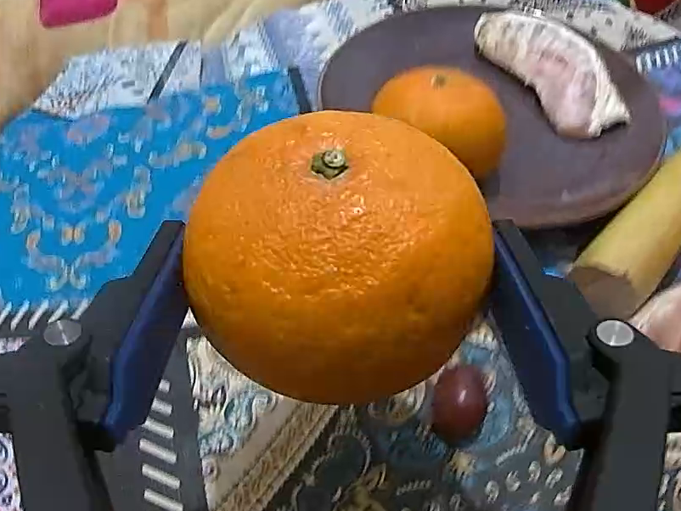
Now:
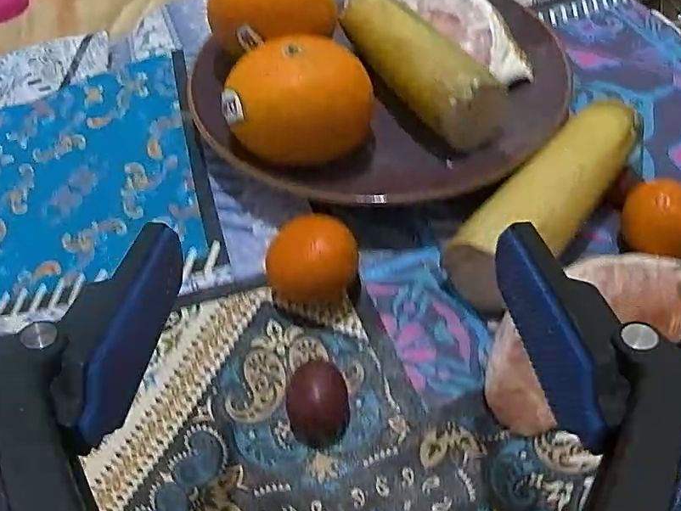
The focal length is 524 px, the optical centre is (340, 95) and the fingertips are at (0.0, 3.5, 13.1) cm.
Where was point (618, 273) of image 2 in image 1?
out of view
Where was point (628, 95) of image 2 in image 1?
out of view
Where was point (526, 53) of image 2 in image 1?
[626, 98]
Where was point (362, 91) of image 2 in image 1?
[499, 123]
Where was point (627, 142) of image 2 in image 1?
out of view
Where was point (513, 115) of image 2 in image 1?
[616, 153]
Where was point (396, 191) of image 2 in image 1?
[521, 216]
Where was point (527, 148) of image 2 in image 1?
[632, 185]
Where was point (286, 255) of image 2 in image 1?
[419, 269]
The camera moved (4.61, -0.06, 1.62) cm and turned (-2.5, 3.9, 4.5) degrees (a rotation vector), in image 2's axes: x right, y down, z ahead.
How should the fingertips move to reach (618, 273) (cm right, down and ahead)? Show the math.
Match in image 1: out of view, so can't triangulate
Depth by eye ≈ 15.8 cm
Right of the camera ≈ 9.8 cm
Down from the camera ≈ 6.3 cm
Offset = (right, down, depth) − fingertips = (9.8, 6.3, 15.8) − (0.0, 3.5, 13.1) = (9.8, 2.8, 2.7) cm
Between the fingers? no
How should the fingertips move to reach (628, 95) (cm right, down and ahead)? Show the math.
Match in image 1: out of view, so can't triangulate
Depth by eye ≈ 26.3 cm
Right of the camera ≈ 16.3 cm
Down from the camera ≈ 0.0 cm
Offset = (right, down, depth) − fingertips = (16.3, 0.0, 26.3) − (0.0, 3.5, 13.1) = (16.3, -3.5, 13.2) cm
Between the fingers? no
